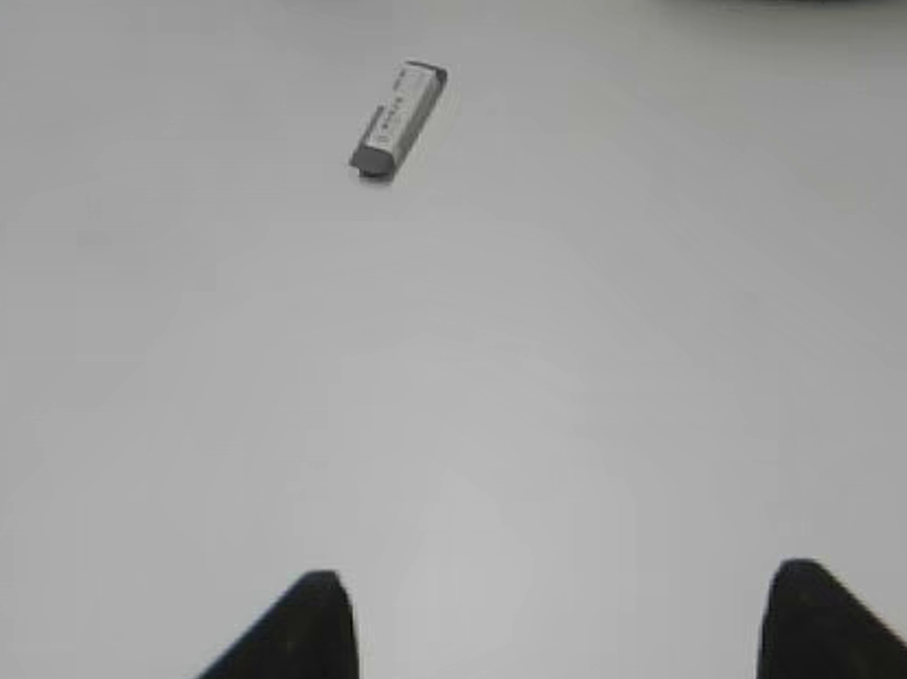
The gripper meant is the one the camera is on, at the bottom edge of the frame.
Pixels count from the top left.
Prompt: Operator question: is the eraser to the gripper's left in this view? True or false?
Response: true

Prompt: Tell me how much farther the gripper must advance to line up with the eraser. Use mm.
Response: 364

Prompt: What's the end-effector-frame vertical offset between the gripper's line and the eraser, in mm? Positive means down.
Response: -4

